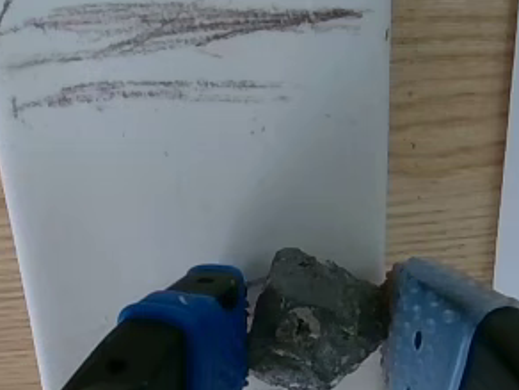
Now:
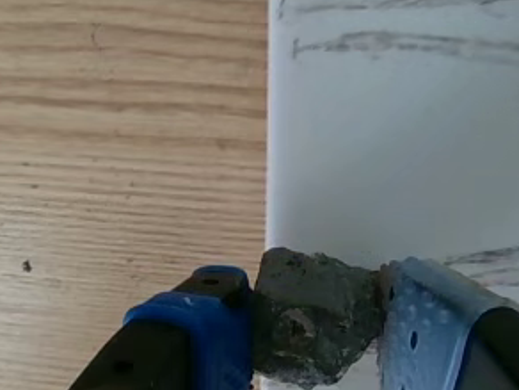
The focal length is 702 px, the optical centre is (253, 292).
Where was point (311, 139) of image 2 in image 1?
[52, 198]
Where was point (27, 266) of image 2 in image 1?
out of view
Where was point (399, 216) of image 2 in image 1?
[156, 261]
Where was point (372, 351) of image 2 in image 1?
moved
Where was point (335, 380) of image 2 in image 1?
moved
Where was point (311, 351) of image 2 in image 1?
moved
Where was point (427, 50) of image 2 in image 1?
[151, 97]
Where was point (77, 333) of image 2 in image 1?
out of view
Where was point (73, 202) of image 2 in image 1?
out of view
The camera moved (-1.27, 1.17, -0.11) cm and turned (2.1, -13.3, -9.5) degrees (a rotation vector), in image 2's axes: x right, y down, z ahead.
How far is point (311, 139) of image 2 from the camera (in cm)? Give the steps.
Same point in image 1: (52, 198)
Lens distortion: small
Corrected for the turn = (52, 198) rotated by (-2.1, 13.3, 9.5) degrees = (235, 210)
Parallax in x = 235 − 311 = -76 px
Pixels from centre = 235 − 253 = -18 px
Depth = (focal length × move right − pixels from centre × move ahead) / parallax = (702 × (-1.27) − (-18) × (-0.11)) / (-76) = (-891.54 − 1.98) / (-76) = -893.52 / (-76) = 11.8 cm
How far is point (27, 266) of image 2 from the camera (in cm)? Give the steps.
Same point in image 1: out of view, so can't triangulate
Estimated depth ≈ 15.1 cm
